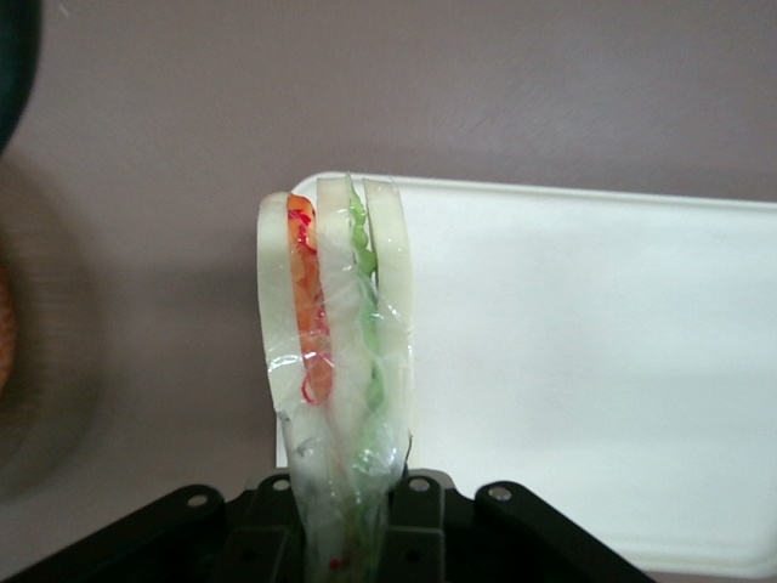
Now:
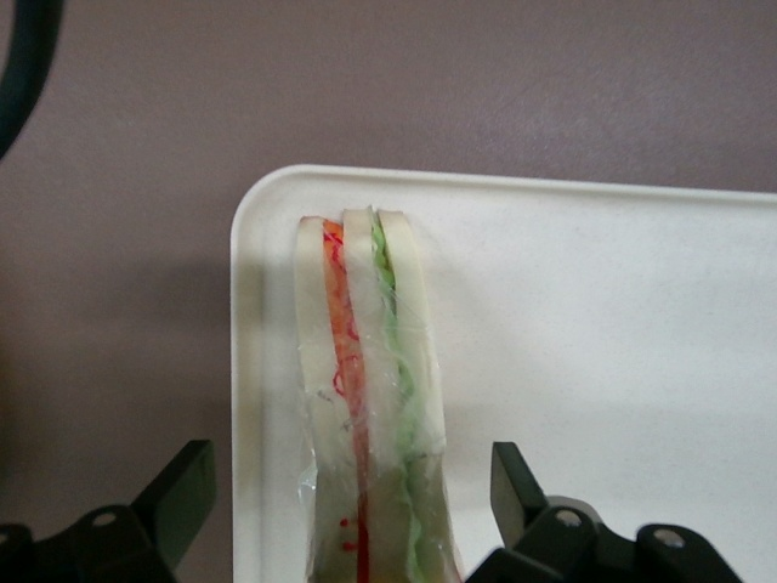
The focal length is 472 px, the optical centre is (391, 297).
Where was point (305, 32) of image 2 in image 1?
[328, 78]
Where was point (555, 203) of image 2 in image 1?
[500, 199]
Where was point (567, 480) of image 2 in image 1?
[511, 391]
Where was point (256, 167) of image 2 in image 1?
[292, 172]
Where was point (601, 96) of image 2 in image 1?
[530, 127]
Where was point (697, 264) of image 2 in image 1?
[594, 240]
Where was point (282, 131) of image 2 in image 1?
[311, 148]
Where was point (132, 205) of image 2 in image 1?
[199, 200]
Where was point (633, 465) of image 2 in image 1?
[554, 379]
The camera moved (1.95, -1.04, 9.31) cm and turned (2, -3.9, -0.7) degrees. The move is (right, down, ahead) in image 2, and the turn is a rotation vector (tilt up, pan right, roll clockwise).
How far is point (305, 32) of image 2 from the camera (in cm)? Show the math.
In image 1: (328, 78)
Lens distortion: small
With the camera's turn undone = (328, 78) rotated by (-2, 3.9, 0.7) degrees = (364, 99)
Shift in y = 99 - 32 = 67 px
Pixels from centre = 99 - 297 = -198 px
Depth = (focal length * move down - pixels from centre * move ahead) / shift = (472 * (-1.04) - (-198) * 9.31) / 67 = (-490.88 - (-1843.38)) / 67 = 1352.5 / 67 = 20.2 cm
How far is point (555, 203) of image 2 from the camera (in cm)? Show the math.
In image 1: (500, 199)
Lens distortion: small
With the camera's turn undone = (500, 199) rotated by (-2, 3.9, 0.7) degrees = (535, 216)
Shift in x = 535 - 555 = -20 px
Pixels from centre = 535 - 391 = 144 px
Depth = (focal length * move right - pixels from centre * move ahead) / shift = (472 * 1.95 - 144 * 9.31) / (-20) = (920.4 - 1340.64) / (-20) = -420.24 / (-20) = 21.0 cm
